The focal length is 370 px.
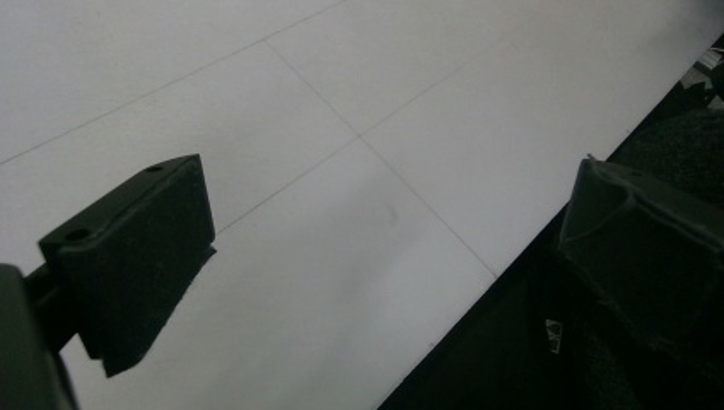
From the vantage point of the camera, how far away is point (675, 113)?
0.27 m

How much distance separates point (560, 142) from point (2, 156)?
0.31 m

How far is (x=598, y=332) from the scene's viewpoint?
0.21 meters

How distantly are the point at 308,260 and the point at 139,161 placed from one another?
0.10 m

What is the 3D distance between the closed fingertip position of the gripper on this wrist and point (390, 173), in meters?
0.10

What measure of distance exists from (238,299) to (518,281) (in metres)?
0.17

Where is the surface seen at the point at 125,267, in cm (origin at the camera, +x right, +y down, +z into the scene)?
(-4.3, 1.1, 6.6)

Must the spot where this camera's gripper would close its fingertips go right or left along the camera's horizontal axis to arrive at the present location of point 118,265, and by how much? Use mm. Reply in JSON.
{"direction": "left", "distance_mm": 47}

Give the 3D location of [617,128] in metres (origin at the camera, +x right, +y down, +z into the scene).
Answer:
(0.173, -0.052, 0.250)

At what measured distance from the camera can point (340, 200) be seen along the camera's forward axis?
0.20 metres

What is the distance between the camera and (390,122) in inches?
8.76

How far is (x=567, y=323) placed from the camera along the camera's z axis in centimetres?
23.0

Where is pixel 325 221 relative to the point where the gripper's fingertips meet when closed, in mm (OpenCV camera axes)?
(-24, 13, 83)

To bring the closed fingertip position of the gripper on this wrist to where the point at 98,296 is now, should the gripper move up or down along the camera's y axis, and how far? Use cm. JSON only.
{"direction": "down", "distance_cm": 2.0}

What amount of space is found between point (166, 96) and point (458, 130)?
17.1 centimetres

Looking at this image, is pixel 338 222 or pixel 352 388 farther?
pixel 338 222

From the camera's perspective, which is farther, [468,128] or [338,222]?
[468,128]

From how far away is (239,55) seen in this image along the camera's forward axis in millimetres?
227

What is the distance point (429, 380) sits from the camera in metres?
0.19

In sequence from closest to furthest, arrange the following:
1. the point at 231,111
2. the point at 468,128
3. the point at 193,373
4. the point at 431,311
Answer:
1. the point at 193,373
2. the point at 431,311
3. the point at 231,111
4. the point at 468,128

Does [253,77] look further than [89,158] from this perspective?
Yes

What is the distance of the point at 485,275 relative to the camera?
19.2 centimetres

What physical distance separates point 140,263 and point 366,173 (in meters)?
0.15

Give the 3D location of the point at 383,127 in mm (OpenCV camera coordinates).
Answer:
(12, -46, 220)

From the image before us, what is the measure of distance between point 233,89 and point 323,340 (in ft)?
0.49

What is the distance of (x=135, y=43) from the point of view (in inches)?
8.62

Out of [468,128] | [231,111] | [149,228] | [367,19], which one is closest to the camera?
[149,228]
